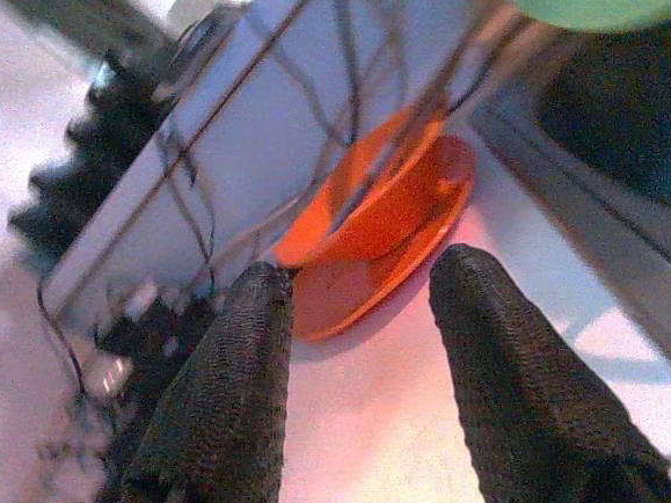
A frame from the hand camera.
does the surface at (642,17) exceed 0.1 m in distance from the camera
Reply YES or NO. YES
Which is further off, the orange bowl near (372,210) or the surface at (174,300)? The surface at (174,300)
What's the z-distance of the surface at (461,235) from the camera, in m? 0.329 m
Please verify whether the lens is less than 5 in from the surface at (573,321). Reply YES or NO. NO
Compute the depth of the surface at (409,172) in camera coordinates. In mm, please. 331 mm
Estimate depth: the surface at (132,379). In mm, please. 573 mm
